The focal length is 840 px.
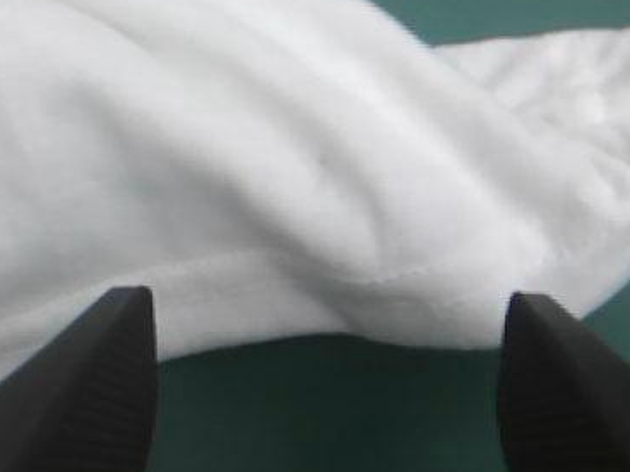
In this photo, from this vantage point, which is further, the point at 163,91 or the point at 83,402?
the point at 163,91

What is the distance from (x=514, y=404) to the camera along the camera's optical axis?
0.384 feet

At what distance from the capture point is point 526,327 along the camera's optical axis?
110 mm

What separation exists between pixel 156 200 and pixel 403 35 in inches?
2.08

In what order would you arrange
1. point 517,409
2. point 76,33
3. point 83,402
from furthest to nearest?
point 76,33 > point 517,409 > point 83,402

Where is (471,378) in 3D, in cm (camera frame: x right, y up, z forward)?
(3.0, -2.7, 16.5)

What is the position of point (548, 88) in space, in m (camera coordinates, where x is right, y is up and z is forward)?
(0.042, 0.027, 0.151)

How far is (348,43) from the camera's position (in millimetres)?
147

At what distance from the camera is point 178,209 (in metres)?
0.15

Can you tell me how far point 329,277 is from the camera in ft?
0.49

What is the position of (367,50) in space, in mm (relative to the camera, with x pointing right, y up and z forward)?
(9, 33, 146)

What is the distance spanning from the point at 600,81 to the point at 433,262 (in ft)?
0.15

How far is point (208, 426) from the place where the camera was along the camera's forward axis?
0.553ft

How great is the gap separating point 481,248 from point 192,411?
0.07 m

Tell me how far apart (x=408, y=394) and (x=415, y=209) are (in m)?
0.04

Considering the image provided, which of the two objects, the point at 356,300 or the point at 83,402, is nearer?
the point at 83,402

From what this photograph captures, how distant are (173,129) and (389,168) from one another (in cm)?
3.7

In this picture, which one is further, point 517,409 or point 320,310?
point 320,310

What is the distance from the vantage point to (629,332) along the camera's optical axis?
163mm

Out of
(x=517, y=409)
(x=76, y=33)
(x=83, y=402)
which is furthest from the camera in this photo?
(x=76, y=33)

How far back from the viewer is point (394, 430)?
0.17 meters

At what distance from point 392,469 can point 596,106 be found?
0.08 metres

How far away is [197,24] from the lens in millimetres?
144
